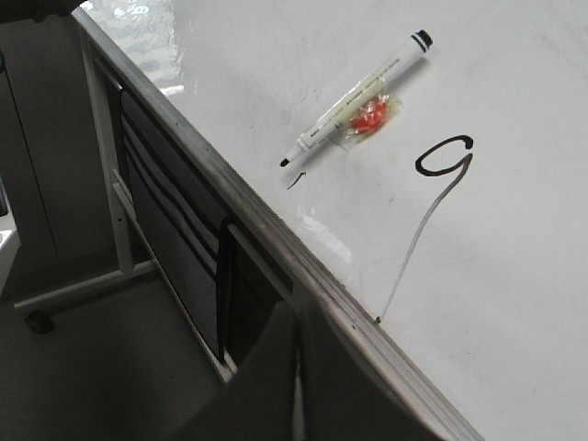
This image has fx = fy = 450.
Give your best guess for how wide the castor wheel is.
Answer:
69 mm
